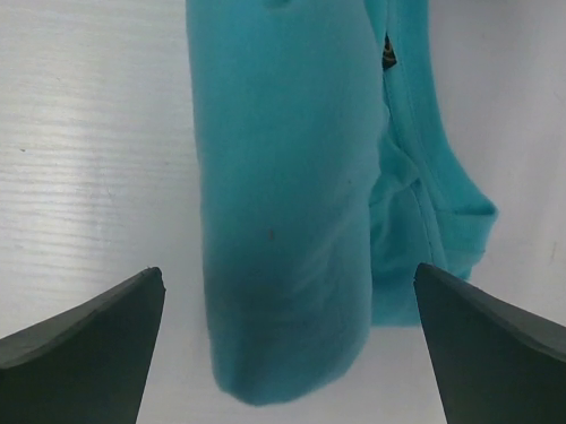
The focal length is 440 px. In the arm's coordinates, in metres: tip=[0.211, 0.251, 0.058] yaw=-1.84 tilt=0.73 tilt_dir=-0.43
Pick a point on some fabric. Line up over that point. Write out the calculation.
Fabric: at (317, 238)
Spot straight below the gripper: (286, 275)
Gap right in the picture ≈ 0.007 m
Gap up in the picture ≈ 0.016 m
Picture right, in the arm's axes = (cos(yaw), sin(yaw)) = (cos(-1.84), sin(-1.84)) = (-0.266, -0.964)
Picture up, in the arm's axes = (-sin(yaw), cos(yaw)) = (0.964, -0.266)
Move = gap right × picture right + gap up × picture up = 0.007 × (-0.266, -0.964) + 0.016 × (0.964, -0.266) = (0.014, -0.011) m
Goal = tip + move = (0.211, 0.251) + (0.014, -0.011) = (0.225, 0.240) m
Length of the move = √(0.014² + (-0.011)²) = 0.018 m
Lined up before moving (within 0.02 m)? 0.018 < 0.02, so yes
